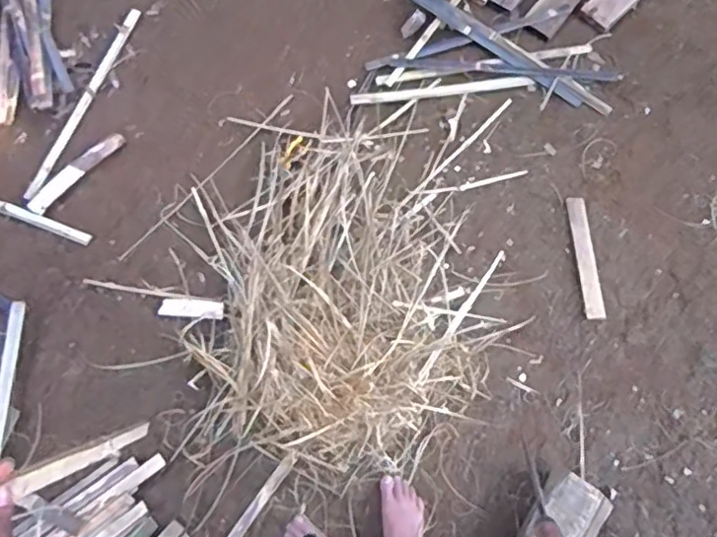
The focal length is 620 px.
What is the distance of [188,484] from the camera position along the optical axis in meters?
1.398

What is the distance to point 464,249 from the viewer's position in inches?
61.59

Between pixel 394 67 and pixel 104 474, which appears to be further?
pixel 394 67

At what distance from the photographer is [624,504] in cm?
134.1

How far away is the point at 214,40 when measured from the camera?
1806 mm

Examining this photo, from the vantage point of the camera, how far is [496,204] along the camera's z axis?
1.612 m

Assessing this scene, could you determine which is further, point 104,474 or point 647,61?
point 647,61

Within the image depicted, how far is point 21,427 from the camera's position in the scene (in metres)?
1.411

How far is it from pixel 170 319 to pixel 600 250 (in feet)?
3.558

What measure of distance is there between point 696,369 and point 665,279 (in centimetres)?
22.9

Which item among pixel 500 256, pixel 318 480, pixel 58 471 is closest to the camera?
pixel 58 471

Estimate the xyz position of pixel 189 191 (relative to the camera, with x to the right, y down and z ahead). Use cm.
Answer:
(-43.9, -20.5, 163.7)

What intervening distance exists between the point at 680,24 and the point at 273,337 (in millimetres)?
1497

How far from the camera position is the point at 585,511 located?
1.257m

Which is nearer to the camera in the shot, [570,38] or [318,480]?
[318,480]

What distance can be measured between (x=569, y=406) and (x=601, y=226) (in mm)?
482

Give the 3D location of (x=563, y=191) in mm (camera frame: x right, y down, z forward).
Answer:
(550, -207, 1620)

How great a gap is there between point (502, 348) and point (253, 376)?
58.0 cm

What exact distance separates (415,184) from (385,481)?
0.732 m

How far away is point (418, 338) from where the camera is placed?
4.730 feet

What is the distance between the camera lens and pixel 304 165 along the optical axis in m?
1.631

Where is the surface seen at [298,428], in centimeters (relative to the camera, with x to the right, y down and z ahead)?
(-12.9, 35.0, 139.6)

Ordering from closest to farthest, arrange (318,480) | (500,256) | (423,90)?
(318,480) < (500,256) < (423,90)
